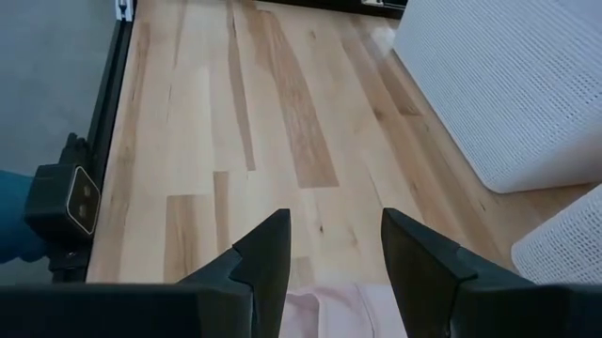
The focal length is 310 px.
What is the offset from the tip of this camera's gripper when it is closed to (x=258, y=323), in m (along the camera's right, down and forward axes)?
(-0.021, 0.017, -0.039)

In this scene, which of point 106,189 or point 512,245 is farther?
point 512,245

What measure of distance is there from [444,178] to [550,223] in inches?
4.70

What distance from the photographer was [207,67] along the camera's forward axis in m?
0.409

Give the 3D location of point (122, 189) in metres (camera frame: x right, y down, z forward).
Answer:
(-0.168, 0.018, 0.279)

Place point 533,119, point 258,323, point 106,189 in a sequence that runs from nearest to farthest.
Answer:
point 258,323 < point 106,189 < point 533,119

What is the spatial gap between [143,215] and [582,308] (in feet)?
0.961

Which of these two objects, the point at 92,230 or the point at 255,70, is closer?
the point at 92,230

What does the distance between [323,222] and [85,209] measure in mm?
202

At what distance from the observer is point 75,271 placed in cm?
23.0

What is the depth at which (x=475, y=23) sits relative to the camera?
373 millimetres

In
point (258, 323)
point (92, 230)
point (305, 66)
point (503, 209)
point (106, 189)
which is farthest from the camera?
point (305, 66)

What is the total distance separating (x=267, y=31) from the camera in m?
0.496

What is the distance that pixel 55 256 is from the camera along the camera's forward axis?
230 millimetres

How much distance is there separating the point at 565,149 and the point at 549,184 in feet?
0.363

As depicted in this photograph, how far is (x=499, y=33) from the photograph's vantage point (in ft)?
1.128

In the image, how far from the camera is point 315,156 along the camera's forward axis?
358 millimetres

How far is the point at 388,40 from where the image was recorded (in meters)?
0.571

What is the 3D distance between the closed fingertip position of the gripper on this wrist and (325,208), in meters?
0.210

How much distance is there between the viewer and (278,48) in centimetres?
47.4

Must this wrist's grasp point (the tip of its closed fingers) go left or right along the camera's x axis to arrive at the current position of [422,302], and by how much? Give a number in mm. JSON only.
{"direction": "right", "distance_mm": 19}

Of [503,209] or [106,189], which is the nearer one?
[106,189]

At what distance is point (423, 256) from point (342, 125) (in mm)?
338

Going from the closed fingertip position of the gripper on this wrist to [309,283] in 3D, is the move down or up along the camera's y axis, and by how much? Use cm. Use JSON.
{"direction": "down", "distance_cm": 8.1}

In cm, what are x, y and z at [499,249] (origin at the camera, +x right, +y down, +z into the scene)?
(21.7, 8.8, 33.7)

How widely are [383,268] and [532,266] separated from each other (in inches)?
6.18

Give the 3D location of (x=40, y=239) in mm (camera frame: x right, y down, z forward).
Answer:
(-199, 53, 227)
